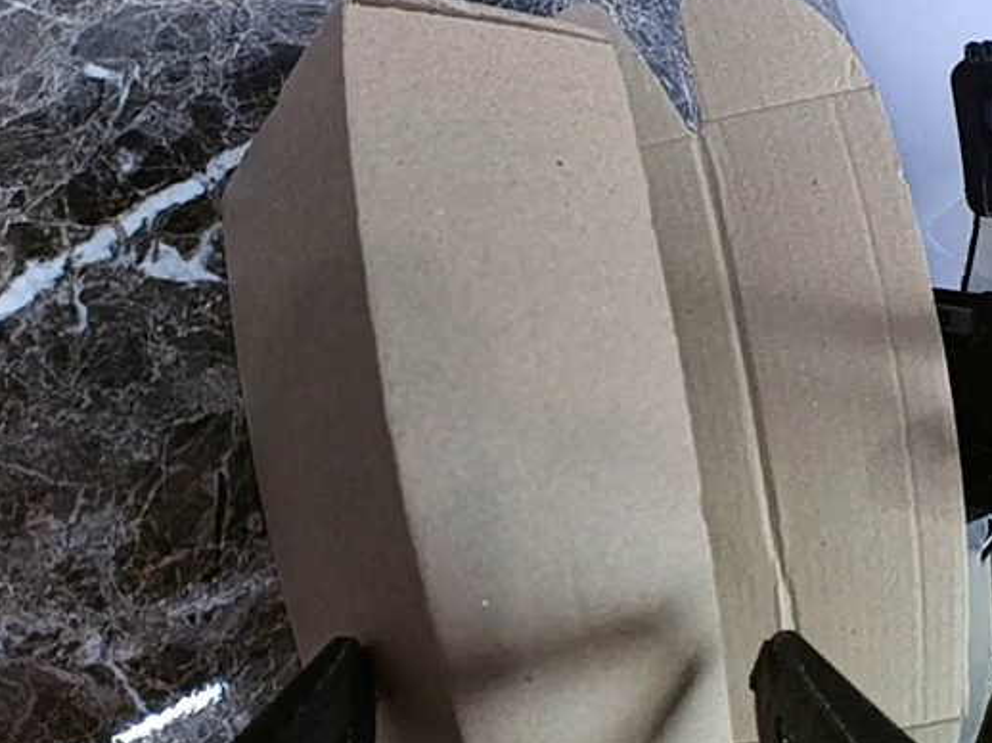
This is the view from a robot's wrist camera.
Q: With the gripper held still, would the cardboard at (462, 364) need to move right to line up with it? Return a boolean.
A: true
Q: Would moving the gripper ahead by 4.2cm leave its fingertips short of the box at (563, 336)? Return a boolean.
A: false
